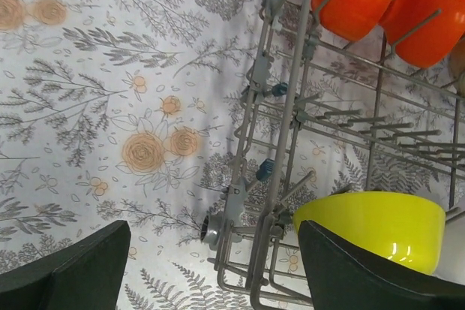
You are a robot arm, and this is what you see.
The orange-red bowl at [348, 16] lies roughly 23.5 cm from the fingertips.
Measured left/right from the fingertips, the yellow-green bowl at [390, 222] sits 11.3 cm to the right.
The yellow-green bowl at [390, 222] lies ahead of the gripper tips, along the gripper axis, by 3.3 cm.
